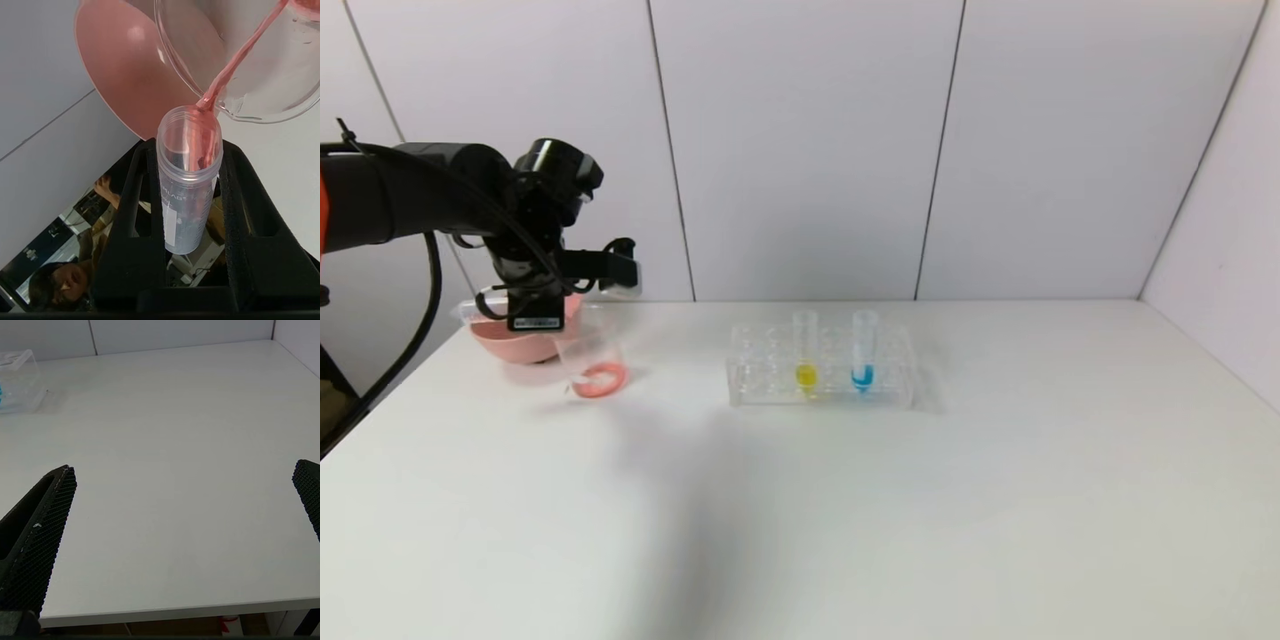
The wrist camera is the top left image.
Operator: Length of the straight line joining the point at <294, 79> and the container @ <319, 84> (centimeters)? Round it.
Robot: 2 cm
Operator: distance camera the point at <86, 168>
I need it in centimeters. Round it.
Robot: 66 cm
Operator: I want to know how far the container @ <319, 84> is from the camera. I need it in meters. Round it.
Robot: 0.22 m
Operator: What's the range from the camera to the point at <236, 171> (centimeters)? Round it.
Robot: 11 cm
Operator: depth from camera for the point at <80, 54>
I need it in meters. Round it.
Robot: 0.27 m
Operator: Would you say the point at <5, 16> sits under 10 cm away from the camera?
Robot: no
